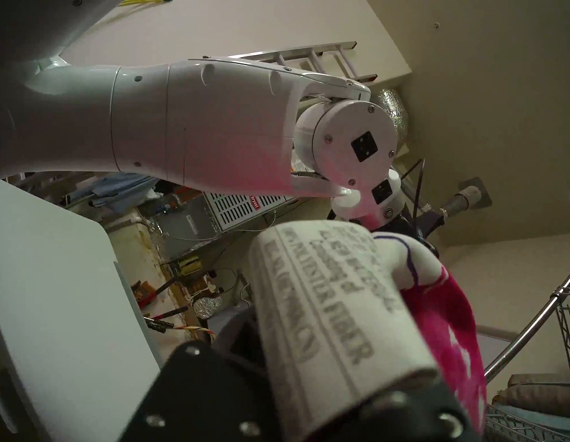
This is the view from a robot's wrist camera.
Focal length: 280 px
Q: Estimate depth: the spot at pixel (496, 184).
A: About 211 cm
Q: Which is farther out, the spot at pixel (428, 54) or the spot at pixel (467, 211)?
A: The spot at pixel (467, 211)
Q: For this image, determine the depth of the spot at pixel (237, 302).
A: About 225 cm
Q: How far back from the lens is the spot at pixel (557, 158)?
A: About 156 cm
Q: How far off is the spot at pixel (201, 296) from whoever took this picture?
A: About 210 cm
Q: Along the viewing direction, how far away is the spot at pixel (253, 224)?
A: About 208 cm
